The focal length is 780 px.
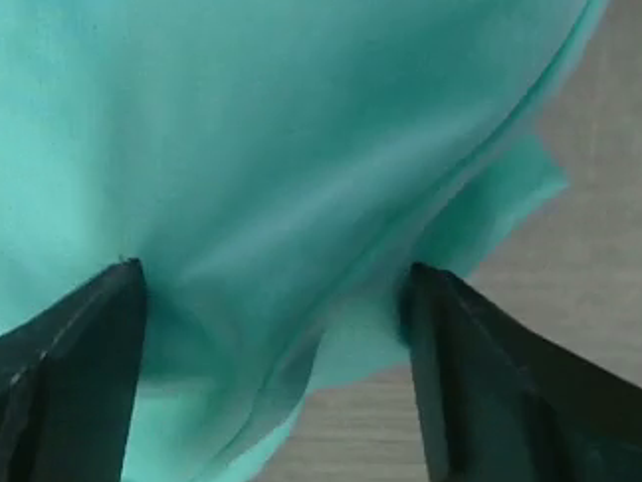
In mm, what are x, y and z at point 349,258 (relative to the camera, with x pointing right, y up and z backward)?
(5, -3, -137)

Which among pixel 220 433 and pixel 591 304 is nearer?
pixel 220 433

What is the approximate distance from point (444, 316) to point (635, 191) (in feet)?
0.30

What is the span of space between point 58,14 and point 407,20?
6.2 cm

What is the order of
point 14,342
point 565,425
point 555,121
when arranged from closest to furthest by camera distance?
point 565,425 < point 14,342 < point 555,121

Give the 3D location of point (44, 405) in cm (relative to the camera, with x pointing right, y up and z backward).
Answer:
(-3.3, -1.9, -9.1)

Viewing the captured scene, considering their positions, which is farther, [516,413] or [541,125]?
[541,125]

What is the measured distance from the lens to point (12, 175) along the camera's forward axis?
0.14m

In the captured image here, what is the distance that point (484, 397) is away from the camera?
0.345 feet

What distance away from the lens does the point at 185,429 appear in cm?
14.9

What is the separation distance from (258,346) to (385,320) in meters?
0.03

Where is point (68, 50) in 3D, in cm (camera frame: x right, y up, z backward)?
(-4.6, 3.4, -13.6)

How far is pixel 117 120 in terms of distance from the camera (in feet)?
0.45

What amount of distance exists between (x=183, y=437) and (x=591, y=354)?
0.375 ft

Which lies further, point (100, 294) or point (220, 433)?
point (220, 433)

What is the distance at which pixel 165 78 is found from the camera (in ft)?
0.44

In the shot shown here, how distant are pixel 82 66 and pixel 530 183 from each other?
3.67 inches

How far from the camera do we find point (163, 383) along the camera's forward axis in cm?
14.5

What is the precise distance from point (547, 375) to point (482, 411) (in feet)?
0.05

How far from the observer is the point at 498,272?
20.4 cm

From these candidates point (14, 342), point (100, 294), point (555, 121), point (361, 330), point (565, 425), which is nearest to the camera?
point (565, 425)

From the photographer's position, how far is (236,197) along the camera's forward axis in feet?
0.45

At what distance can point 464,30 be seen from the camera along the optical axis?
0.411ft
